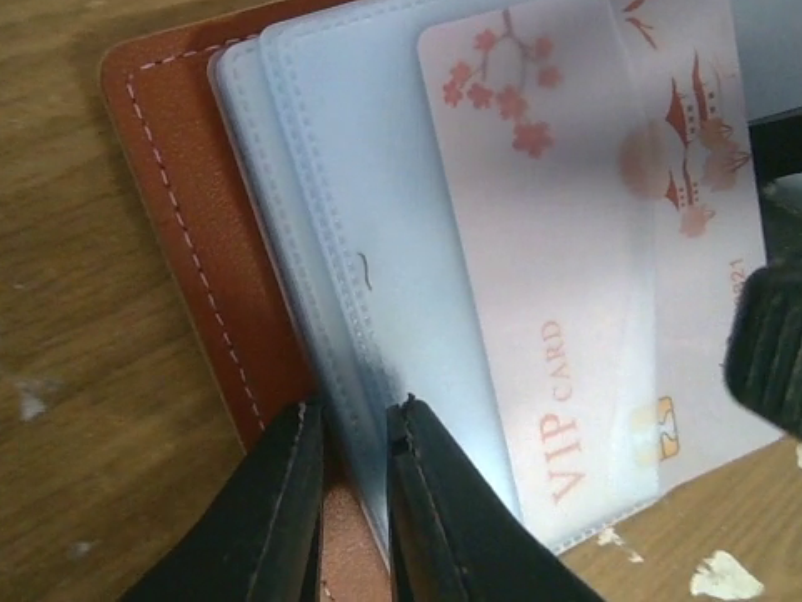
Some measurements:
1. In which lateral direction, left or right, does the card holder at (177, 185) sit relative to the gripper? Use a full sentence.
To grasp the card holder at (177, 185), the jaws have to slide left.
2. With 0.03 metres more along my pointing direction, would I still be short of the pale pink-white VIP card at (569, 235)?
no
3. How far forward until the jaws are level with the card holder at (177, 185)? Use a full sentence.
Projected onto the approach axis, the distance from the fingertips to the card holder at (177, 185) comes to 0.010 metres.
